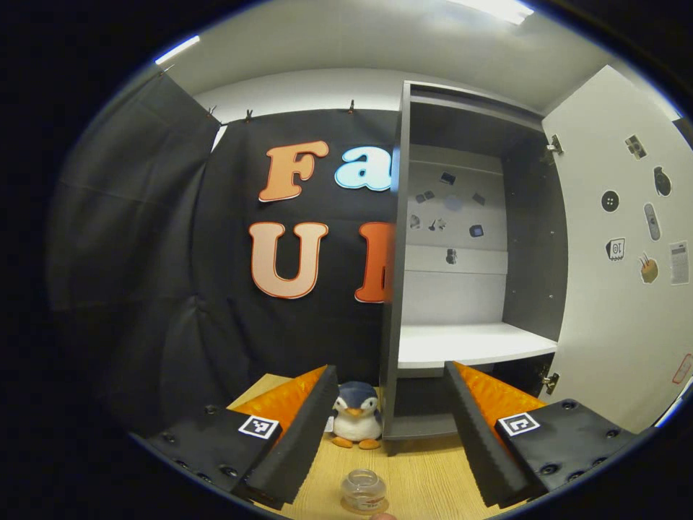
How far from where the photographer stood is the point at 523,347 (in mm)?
309

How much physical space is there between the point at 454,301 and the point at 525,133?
1.836 ft

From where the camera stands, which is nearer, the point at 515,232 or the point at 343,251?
the point at 515,232

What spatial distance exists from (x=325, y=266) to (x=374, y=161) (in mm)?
484

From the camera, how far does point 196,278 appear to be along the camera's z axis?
0.810 m

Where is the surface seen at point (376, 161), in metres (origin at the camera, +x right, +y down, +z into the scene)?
(0.101, -0.428, 0.805)

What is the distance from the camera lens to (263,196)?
2.741 ft

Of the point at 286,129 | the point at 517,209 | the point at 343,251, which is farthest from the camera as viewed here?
the point at 286,129

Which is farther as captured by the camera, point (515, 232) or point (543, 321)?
point (515, 232)

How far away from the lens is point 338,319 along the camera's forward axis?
745mm

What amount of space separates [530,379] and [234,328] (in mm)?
1022

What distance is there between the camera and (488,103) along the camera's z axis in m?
0.335

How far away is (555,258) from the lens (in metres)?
0.337

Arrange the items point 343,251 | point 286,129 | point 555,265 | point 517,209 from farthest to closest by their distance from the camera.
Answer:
point 286,129
point 343,251
point 517,209
point 555,265

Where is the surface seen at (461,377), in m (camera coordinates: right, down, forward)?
(0.066, 0.082, 0.110)

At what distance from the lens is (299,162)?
32.85 inches

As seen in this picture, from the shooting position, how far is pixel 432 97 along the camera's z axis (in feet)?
1.164

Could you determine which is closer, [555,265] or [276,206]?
[555,265]

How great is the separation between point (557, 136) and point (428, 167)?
0.405 meters

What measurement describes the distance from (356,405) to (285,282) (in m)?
0.522

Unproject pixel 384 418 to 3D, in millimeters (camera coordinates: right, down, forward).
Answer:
(53, 328, 324)

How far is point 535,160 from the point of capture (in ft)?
1.263

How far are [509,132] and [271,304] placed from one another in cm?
96.5
